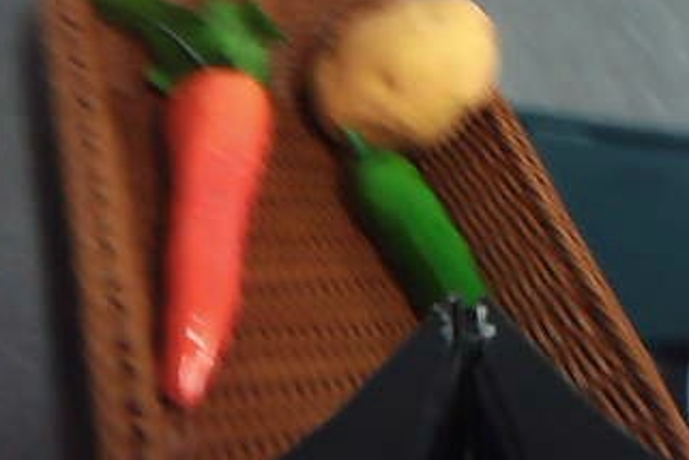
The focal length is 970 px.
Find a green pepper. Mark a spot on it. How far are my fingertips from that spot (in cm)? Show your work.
Where the fingertips would meet: pixel (466, 331), depth ≈ 13.3 cm
Green pepper: pixel (411, 222), depth ≈ 39.2 cm
Ahead = object depth - fingertip depth = 39.2 - 13.3 = 25.9 cm
Right of the fingertips ≈ -2.3 cm
Down from the fingertips ≈ 0.9 cm
Distance = √(ahead² + right² + down²) = √(25.9² + (-2.3)² + 0.9²) = 26.0 cm
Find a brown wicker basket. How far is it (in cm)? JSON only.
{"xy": [110, 265], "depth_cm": 28.7}
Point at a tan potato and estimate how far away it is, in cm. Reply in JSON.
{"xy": [404, 67], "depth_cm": 40.8}
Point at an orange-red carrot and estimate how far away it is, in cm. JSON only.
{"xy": [209, 222], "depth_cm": 34.1}
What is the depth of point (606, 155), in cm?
56.0
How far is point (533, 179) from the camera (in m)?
0.411
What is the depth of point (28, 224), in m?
0.359
